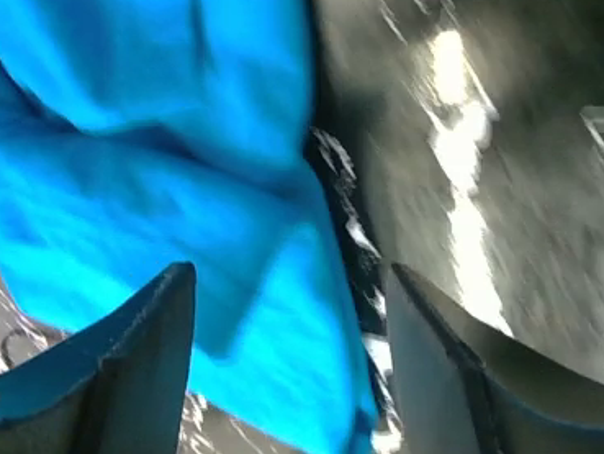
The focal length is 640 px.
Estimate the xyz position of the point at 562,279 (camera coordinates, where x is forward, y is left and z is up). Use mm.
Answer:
(170, -68, -14)

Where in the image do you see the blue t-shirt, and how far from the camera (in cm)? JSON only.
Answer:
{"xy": [95, 71], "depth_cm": 16.1}

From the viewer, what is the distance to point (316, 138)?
7.01 inches

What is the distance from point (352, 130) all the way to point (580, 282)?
7.1 centimetres

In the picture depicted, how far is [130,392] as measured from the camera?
0.094 m

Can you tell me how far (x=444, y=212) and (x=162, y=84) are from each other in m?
0.082

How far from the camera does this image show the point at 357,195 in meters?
0.186

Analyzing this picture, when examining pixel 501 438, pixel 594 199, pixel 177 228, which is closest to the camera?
pixel 501 438

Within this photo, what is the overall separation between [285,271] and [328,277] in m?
0.013

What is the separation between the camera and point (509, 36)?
0.130 m

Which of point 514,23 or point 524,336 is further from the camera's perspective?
point 524,336

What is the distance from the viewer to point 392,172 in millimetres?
173

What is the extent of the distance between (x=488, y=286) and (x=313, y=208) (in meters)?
0.055

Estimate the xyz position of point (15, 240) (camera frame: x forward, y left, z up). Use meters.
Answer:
(0.221, 0.099, -0.004)

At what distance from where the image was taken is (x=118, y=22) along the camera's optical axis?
15.9 cm

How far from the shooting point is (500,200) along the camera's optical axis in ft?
0.530

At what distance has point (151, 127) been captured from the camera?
18.5 centimetres

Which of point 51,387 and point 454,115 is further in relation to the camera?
point 454,115
